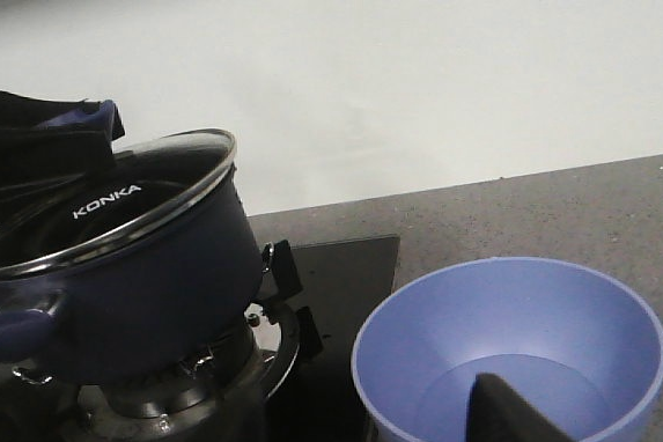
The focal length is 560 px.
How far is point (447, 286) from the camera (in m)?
0.351
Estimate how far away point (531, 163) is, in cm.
61.0
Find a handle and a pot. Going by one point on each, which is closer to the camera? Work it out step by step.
Handle: at (24, 324), depth ≈ 26.9 cm
Pot: at (125, 271), depth ≈ 30.1 cm
Depths: 26.9 < 30.1
Closer to the camera: handle
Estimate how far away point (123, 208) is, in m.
0.316
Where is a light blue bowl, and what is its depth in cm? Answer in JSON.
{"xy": [577, 344], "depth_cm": 33.3}
